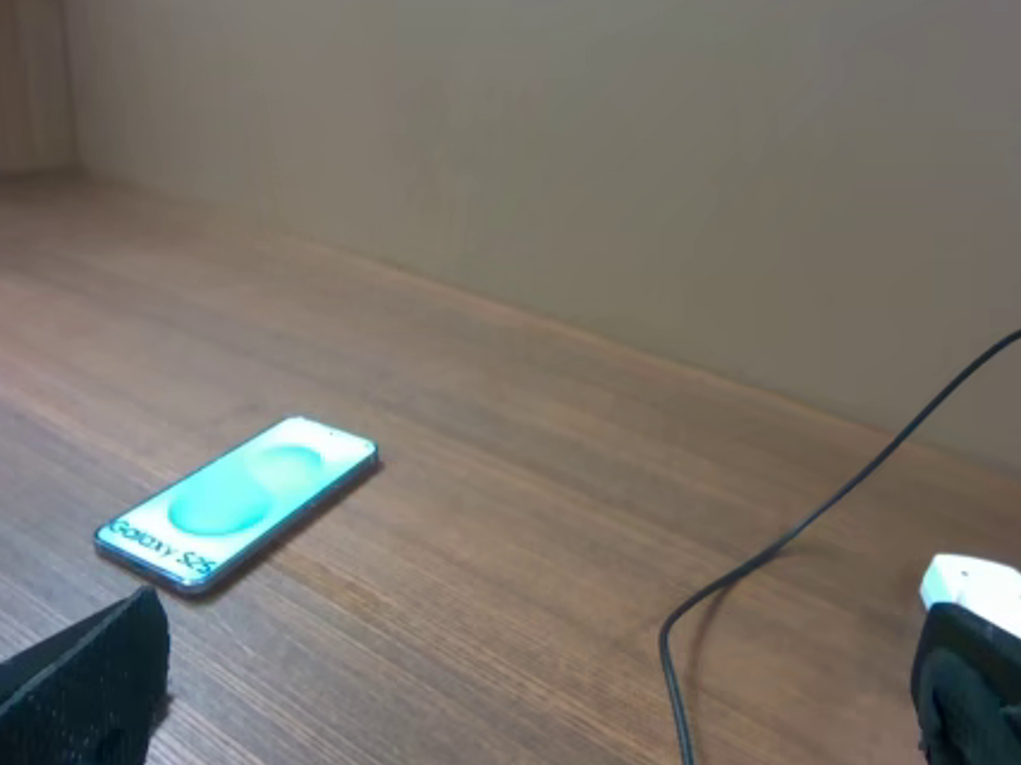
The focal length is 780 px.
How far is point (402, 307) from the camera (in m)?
0.682
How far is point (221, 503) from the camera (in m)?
0.391
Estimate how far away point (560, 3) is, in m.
0.608
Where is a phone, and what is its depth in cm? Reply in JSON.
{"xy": [197, 531], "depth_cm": 36.9}
